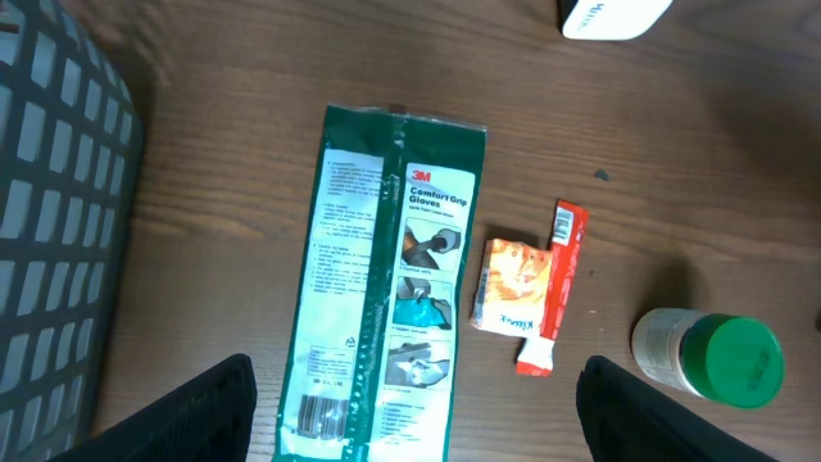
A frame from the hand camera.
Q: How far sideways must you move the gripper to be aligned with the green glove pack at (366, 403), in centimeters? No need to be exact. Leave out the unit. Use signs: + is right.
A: -4
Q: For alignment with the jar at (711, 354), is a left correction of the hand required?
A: nope
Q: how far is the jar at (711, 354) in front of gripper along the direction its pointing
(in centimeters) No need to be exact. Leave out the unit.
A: 16
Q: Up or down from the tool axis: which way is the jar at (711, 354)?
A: down
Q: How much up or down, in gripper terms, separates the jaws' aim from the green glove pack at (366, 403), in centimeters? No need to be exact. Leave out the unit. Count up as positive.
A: -19
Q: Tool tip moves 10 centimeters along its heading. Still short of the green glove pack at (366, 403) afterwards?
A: yep
